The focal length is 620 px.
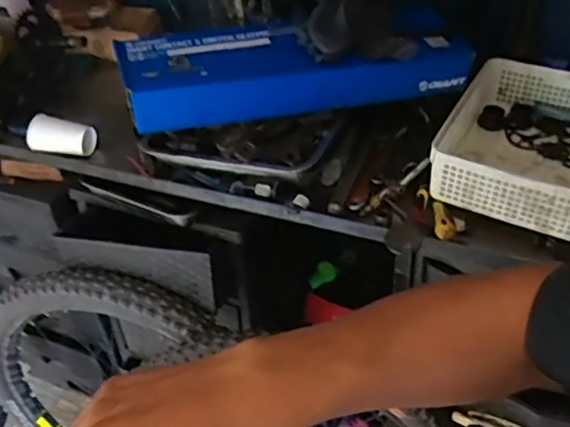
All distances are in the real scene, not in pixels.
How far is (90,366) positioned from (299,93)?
3.049 feet

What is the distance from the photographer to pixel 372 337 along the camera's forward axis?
36.5 centimetres

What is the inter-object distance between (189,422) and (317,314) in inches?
45.98

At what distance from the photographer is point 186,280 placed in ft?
3.51

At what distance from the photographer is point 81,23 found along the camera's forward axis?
122.4 centimetres

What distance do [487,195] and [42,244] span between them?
890 mm

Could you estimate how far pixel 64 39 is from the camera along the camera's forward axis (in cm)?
119.2

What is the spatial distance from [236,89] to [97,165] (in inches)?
13.36

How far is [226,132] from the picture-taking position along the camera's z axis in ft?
2.95

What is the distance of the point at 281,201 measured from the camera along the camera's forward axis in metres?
0.93

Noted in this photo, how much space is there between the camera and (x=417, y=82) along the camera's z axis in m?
0.94

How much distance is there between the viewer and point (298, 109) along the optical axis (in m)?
0.91

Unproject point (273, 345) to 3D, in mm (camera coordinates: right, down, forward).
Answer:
(-7, 74, 350)

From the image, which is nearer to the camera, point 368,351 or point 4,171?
point 368,351

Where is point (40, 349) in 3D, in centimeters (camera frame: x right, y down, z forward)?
(-60.3, 33.5, 153.5)

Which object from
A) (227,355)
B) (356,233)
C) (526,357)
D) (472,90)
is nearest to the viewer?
(227,355)

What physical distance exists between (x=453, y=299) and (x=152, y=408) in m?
0.19

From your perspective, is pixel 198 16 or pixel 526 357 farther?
pixel 198 16

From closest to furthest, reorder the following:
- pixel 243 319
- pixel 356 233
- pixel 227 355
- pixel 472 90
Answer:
pixel 227 355 < pixel 356 233 < pixel 472 90 < pixel 243 319

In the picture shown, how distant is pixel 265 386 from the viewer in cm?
34.1

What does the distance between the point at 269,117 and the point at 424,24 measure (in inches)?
13.27

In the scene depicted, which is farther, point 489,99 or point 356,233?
point 489,99

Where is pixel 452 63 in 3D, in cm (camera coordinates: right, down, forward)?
(25.7, -23.0, 94.7)
